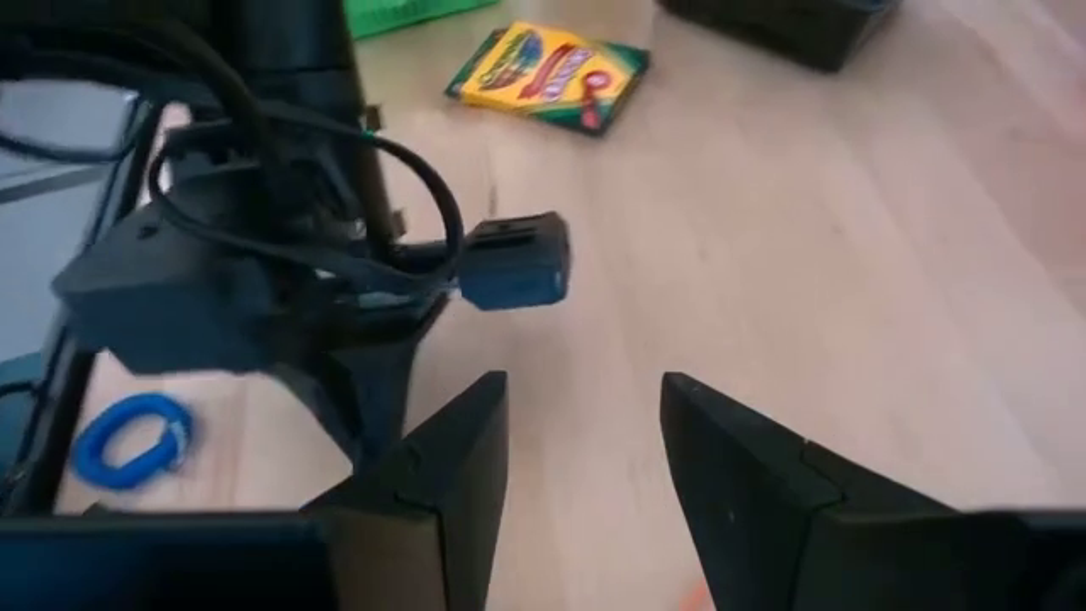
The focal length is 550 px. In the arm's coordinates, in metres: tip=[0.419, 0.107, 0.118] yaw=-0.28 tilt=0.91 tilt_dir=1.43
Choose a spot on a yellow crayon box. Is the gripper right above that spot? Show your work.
Yellow crayon box: pixel (548, 75)
Going straight down, the gripper lands at: (626, 513)
Error right in the image ≈ -0.027 m
Error up in the image ≈ 0.252 m
Image right, in the arm's axes = (cos(yaw), sin(yaw)) = (cos(-0.28), sin(-0.28)) = (0.961, -0.276)
Image up, in the arm's axes = (-sin(yaw), cos(yaw)) = (0.276, 0.961)
Move = error right · image right + error up · image up = -0.027 · (0.961, -0.276) + 0.252 · (0.276, 0.961) = (0.044, 0.250) m
Goal = tip + move = (0.419, 0.107) + (0.044, 0.250) = (0.463, 0.357) m
Length of the move = √(0.044² + 0.250²) = 0.254 m
Lined up (within 0.02 m)? 0.254 ≥ 0.02, so no
